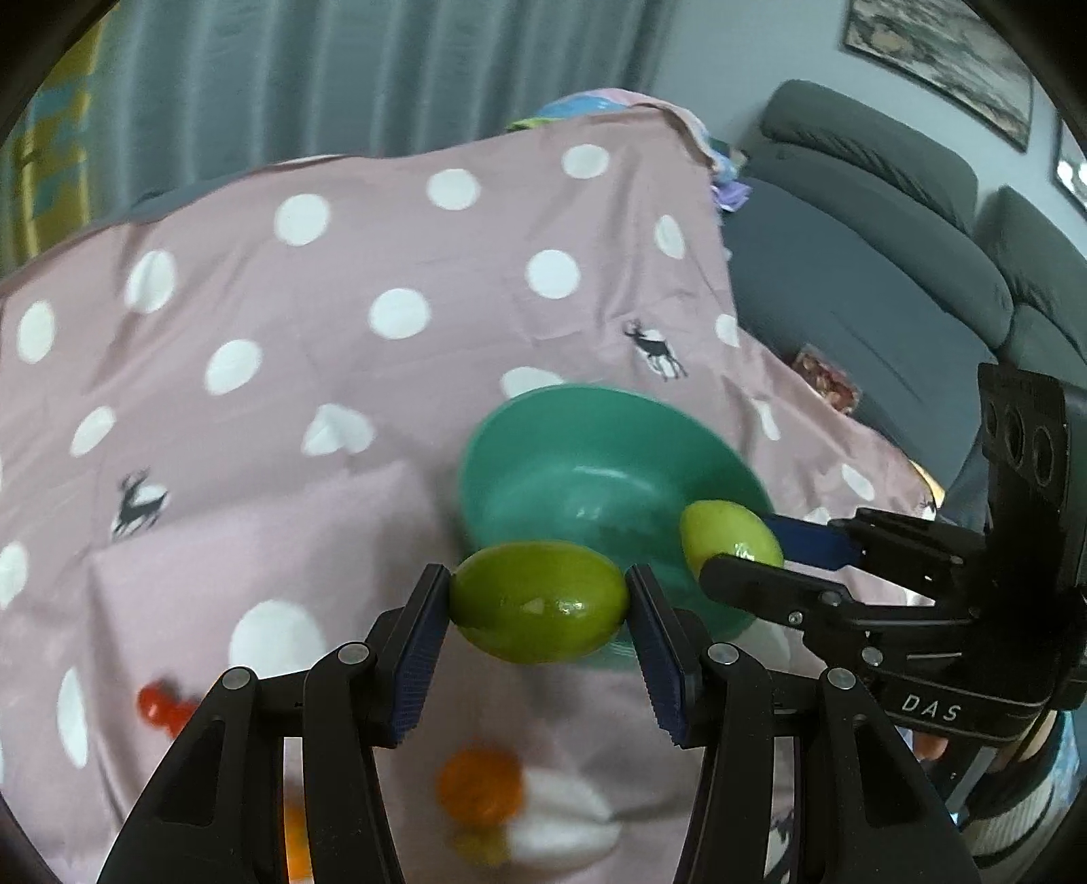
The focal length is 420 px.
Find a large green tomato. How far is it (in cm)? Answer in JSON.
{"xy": [534, 600], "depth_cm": 9.9}
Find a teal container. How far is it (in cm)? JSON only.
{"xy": [598, 468], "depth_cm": 33.7}
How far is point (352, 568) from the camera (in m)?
0.24
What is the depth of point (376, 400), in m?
0.36
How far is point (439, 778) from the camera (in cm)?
15.7
